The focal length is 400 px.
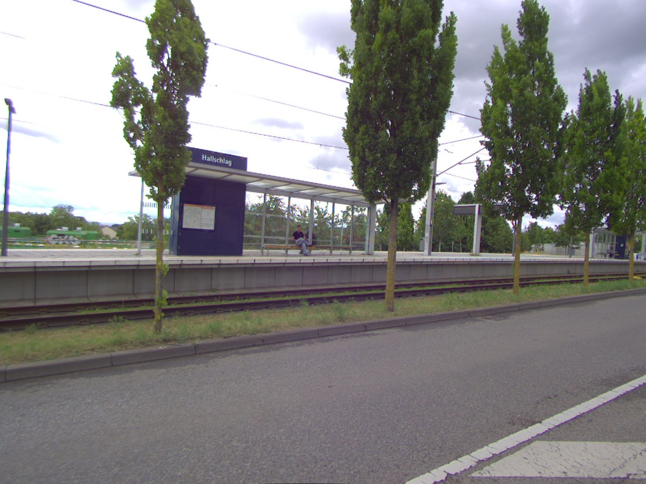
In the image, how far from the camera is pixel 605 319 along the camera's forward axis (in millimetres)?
8362

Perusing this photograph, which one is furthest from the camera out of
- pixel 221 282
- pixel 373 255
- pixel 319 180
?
pixel 373 255

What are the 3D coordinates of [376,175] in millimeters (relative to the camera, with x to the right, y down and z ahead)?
(1192, -1435, 8987)

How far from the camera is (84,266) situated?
10.8m

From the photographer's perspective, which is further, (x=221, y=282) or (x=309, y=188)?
(x=309, y=188)

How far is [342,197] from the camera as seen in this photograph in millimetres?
18830

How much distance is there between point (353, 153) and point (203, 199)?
23.8 ft

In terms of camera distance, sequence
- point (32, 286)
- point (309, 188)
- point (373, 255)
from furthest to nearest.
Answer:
point (309, 188)
point (373, 255)
point (32, 286)

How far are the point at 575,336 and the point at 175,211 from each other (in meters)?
11.9

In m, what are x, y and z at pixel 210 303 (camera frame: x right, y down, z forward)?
(-2.87, 1.51, 10.00)

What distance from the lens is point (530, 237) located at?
75.9 m

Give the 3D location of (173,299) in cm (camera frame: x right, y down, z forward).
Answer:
(-410, 151, 1070)

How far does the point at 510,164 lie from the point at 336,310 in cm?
835

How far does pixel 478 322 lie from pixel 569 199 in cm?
1192

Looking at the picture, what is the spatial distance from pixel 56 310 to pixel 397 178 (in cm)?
841

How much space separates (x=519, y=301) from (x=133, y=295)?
9924 mm

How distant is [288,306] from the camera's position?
1065 centimetres

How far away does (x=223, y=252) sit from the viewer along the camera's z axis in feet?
46.0

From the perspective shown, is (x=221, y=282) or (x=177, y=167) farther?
(x=221, y=282)

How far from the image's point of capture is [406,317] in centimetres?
764

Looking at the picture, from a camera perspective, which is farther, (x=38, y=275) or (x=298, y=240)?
(x=298, y=240)

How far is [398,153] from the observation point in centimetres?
986

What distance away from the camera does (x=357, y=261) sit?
1683 centimetres
